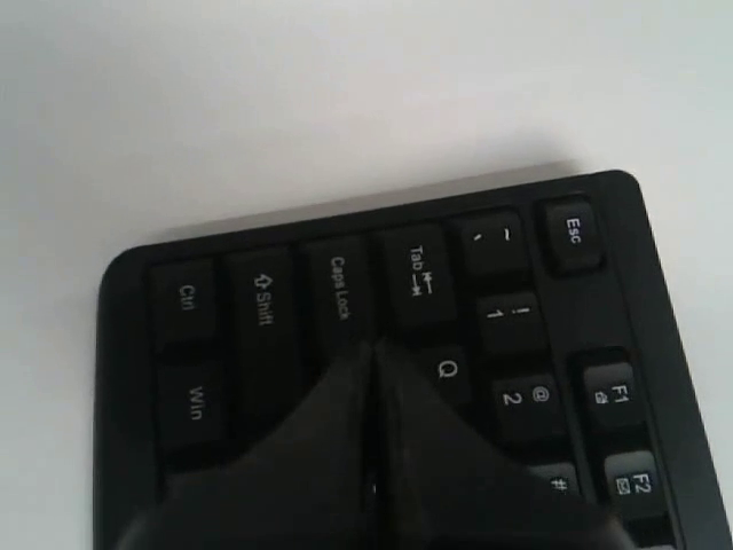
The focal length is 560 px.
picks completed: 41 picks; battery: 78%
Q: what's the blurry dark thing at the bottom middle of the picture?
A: the gripper's fingers
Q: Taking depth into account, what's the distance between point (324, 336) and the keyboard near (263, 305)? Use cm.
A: 1.7 cm
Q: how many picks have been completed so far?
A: 41 picks
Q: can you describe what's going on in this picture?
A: a black keyboard lies on a plain white surface, turned so its lettering reads sideways. dark, blurry gripper fingers reach in from the bottom and cover some of the keys.
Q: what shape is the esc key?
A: it's roughly square with slightly rounded corners.
